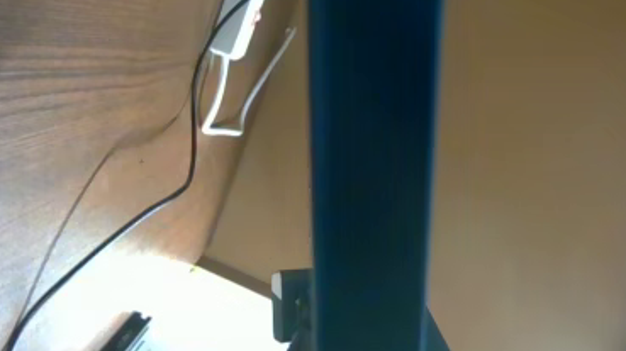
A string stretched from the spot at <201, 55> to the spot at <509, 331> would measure 0.731 meters.
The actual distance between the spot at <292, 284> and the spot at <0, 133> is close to 0.169 meters.
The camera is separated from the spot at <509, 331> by 0.956 meters.
